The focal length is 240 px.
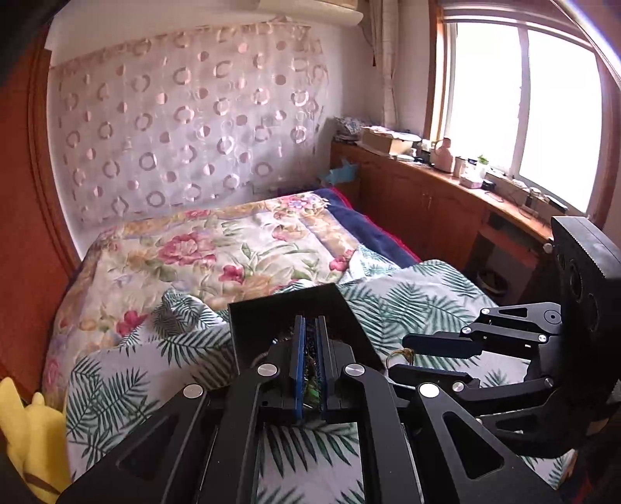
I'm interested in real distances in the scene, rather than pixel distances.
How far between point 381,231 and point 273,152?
125.0 centimetres

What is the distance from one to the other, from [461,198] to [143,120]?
85.47 inches

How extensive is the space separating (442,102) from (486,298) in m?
1.850

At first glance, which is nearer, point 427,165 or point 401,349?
point 401,349

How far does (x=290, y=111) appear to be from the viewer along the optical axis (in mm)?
1668

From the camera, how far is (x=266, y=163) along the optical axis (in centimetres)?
185.8

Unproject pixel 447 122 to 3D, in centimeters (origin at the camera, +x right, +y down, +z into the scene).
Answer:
(110.9, -114.2, 144.2)

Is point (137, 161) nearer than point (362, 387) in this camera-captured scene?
No

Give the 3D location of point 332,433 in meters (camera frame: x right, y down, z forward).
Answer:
(0.022, 0.165, 0.190)

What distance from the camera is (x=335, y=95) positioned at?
5.726 ft

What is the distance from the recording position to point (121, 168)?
128.6 cm

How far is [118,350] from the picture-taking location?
231 millimetres

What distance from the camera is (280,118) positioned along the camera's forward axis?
65.97 inches

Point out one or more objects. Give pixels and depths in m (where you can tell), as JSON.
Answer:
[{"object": "low wooden cabinet", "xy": [426, 194], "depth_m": 1.309}, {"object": "yellow plush toy", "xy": [30, 438]}, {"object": "chain", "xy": [311, 392]}, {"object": "ring", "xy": [405, 353]}, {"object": "floral quilt", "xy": [217, 247], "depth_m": 0.937}]

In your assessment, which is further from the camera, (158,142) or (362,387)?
(158,142)

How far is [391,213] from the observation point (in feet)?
5.361

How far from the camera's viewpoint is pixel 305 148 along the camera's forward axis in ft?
6.289

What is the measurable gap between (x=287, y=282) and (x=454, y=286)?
0.526m
